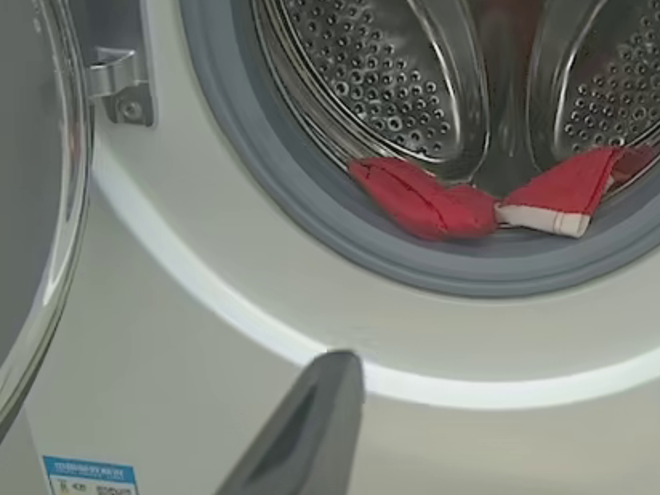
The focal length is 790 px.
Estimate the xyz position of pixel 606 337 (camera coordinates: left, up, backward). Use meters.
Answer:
(-0.178, -0.058, -0.485)

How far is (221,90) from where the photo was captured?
0.476 meters

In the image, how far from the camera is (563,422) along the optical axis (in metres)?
0.501

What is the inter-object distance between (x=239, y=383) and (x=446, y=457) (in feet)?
0.481

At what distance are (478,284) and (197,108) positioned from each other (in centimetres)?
19.4

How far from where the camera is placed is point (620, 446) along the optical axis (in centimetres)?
50.1

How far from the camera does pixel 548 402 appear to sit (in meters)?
0.498

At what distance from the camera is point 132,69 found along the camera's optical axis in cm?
47.2

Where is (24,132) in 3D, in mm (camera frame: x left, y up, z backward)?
(121, 47, -365)

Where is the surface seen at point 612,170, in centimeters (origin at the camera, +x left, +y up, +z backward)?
(-19.4, 5.5, -51.9)

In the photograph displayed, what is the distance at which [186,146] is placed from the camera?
49.6 cm

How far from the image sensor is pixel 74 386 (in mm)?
576

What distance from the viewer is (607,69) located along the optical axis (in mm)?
739

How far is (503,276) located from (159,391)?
0.243 metres

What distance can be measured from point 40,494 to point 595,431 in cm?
51.8

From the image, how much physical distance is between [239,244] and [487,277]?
0.511ft

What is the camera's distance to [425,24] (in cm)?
71.4
